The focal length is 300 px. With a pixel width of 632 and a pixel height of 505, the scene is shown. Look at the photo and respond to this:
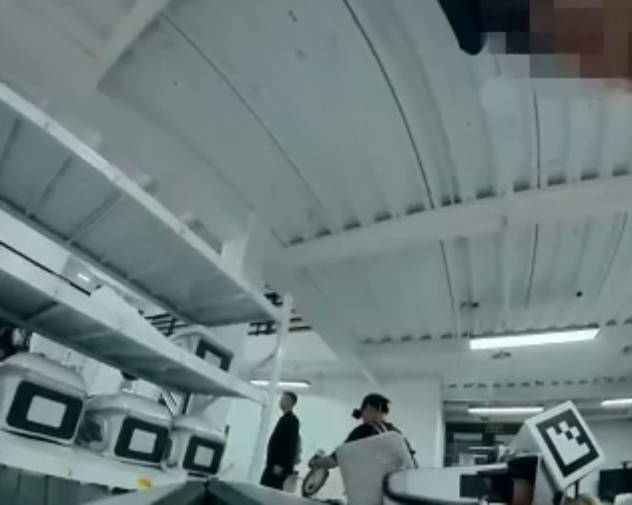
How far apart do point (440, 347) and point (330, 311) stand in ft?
4.719

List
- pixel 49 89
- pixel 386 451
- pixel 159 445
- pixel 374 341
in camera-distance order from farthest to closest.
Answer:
1. pixel 374 341
2. pixel 49 89
3. pixel 159 445
4. pixel 386 451

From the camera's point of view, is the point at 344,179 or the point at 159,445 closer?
the point at 159,445

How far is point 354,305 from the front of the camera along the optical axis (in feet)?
10.995

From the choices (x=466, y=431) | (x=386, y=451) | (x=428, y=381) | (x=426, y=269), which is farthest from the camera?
(x=466, y=431)

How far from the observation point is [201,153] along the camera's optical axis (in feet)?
6.559

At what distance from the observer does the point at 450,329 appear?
3.522m

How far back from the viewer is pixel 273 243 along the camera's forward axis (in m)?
2.599

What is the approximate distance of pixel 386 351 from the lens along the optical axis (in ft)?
12.640

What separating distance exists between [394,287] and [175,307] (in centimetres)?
210.8

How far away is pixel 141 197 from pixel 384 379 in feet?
15.261

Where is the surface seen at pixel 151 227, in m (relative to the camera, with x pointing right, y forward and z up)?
(-0.593, 1.028, 0.118)

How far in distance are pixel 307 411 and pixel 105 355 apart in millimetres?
4183

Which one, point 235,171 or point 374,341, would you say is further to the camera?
point 374,341

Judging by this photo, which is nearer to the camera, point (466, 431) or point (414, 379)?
point (414, 379)

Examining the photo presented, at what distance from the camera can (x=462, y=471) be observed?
0.212 m

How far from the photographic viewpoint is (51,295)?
0.539 m

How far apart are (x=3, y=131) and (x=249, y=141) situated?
1.436 meters

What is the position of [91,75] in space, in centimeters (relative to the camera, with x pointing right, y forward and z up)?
(-108.1, 129.6, 105.5)

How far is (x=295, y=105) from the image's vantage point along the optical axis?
177.0 cm

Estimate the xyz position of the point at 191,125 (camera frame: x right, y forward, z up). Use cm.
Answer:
(-72.4, 182.4, 84.5)

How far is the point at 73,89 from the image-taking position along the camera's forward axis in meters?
1.310

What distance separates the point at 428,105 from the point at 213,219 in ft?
4.809
